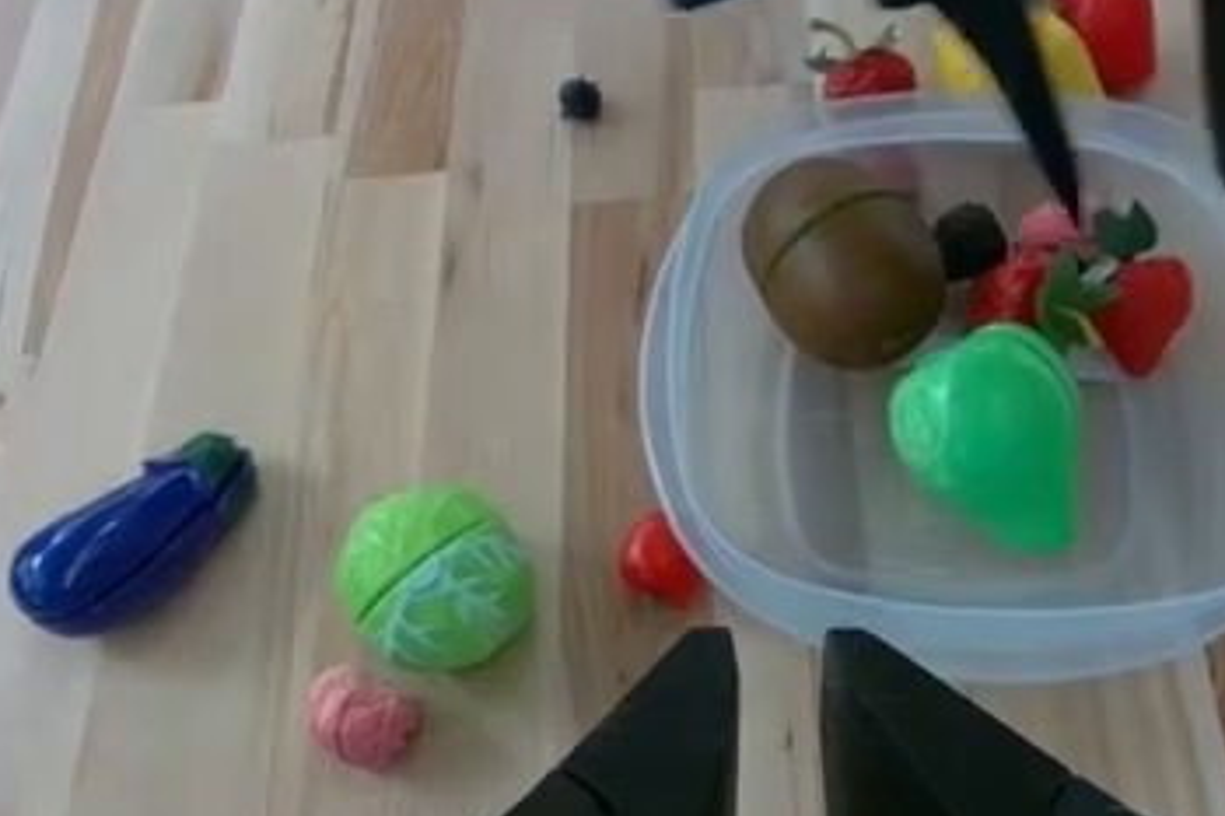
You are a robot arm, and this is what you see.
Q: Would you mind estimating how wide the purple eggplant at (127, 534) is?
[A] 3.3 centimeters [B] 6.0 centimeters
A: A
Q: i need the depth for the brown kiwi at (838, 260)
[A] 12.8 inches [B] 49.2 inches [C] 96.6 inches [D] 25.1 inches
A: A
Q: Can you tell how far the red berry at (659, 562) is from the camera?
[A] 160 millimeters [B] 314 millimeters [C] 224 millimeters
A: B
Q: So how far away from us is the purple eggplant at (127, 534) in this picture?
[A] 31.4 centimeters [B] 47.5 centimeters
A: A
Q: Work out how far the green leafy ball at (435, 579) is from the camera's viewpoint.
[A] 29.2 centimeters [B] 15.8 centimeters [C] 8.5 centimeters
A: A
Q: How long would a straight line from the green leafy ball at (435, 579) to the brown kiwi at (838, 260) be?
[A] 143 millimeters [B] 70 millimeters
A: A
